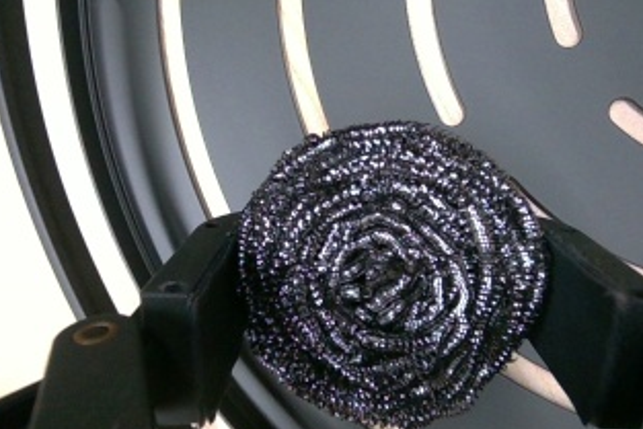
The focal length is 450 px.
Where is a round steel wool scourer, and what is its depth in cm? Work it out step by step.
Position in the image: (395, 251)
Opposite edges: (298, 392), (473, 148)
Size in the image = √((473 − 298)² + (392 − 148)²) = 300 px
Physical size ≈ 5.4 cm
Depth = focal length × physical size / size in the image = 450 × 5.4 / 300 = 8.1 cm
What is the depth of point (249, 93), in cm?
14.5
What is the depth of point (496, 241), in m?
0.078
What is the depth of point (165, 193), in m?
0.148
